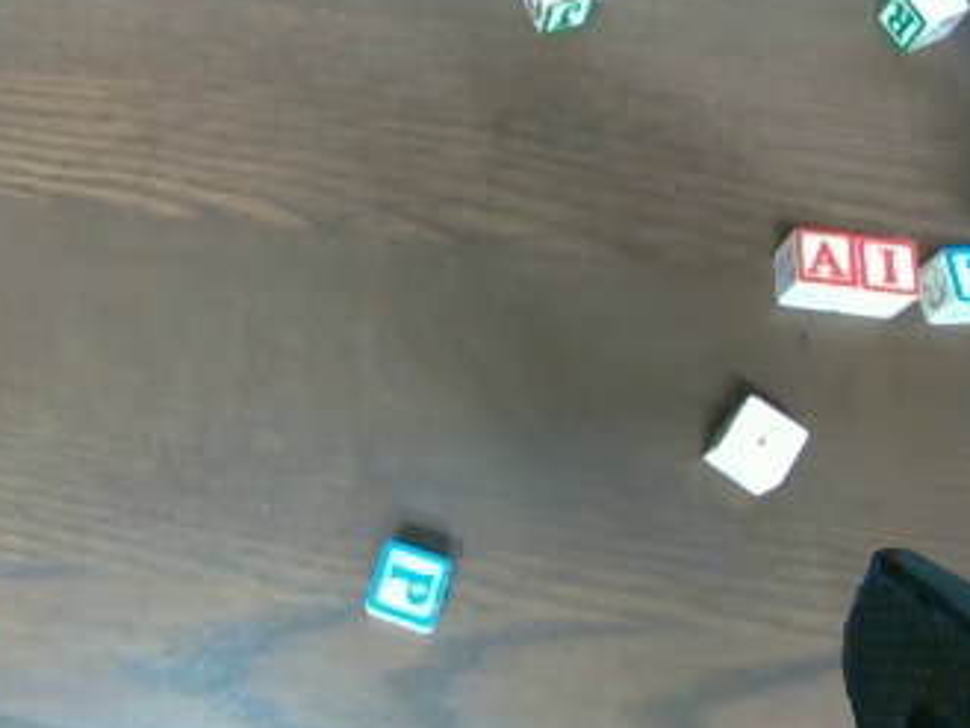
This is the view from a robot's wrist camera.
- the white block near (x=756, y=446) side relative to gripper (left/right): right
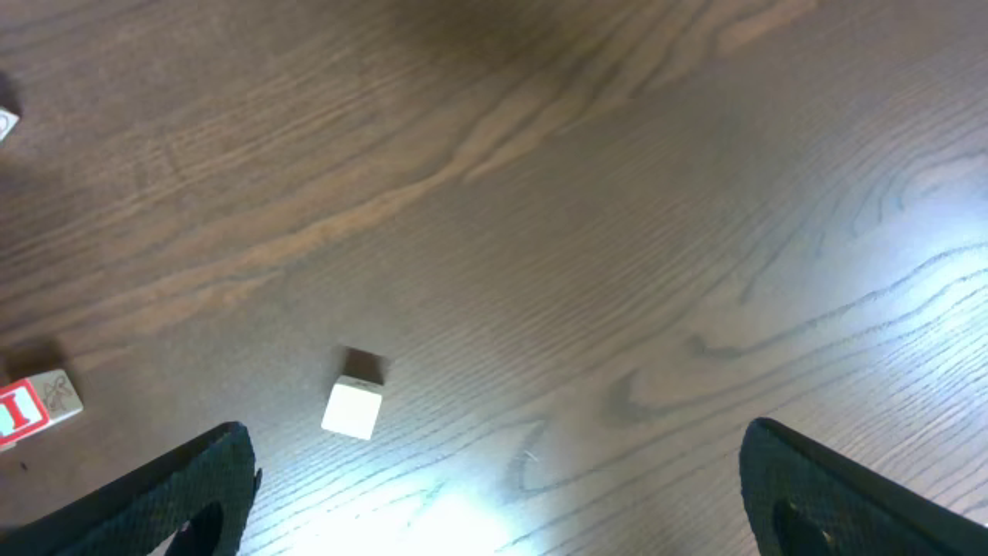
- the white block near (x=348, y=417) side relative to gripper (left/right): left
